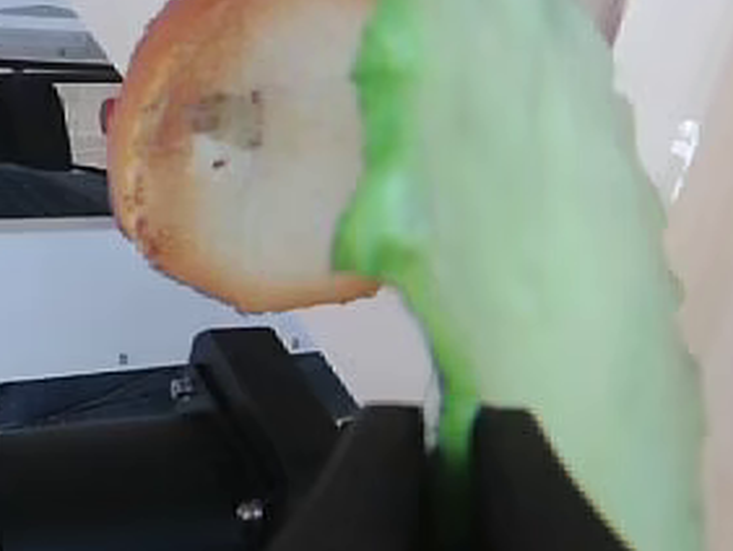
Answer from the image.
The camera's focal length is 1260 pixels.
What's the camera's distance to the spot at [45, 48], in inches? The camera is 50.5 inches from the spot at [45, 48].
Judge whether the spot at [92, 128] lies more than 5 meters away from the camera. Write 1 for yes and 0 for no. 0
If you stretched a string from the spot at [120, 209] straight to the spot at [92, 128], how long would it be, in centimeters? 212.5 centimeters
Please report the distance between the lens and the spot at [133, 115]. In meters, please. Approximately 0.281 meters.
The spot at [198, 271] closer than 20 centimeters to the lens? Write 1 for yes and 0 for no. 0
